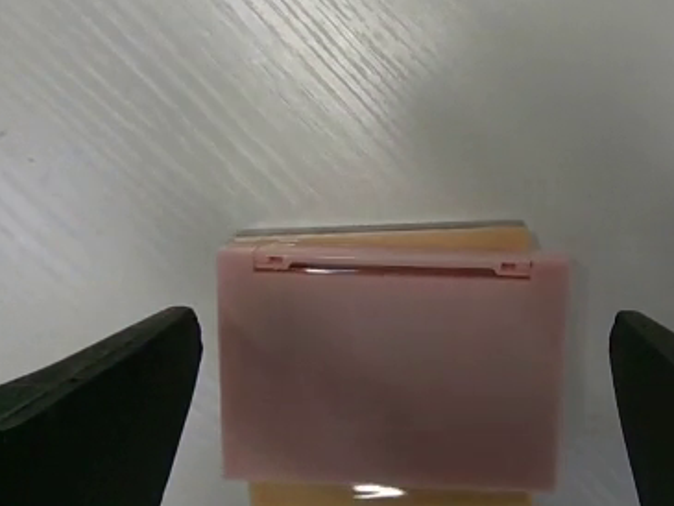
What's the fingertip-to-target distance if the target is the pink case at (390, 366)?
approximately 0.9 cm
